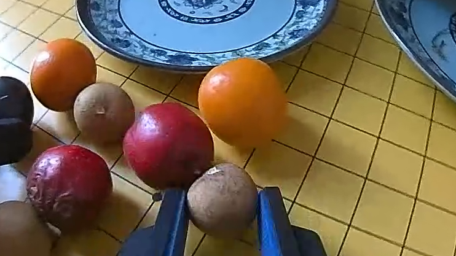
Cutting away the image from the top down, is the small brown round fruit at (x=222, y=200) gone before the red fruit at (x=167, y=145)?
No
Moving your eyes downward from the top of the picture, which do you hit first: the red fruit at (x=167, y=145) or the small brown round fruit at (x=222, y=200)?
The red fruit
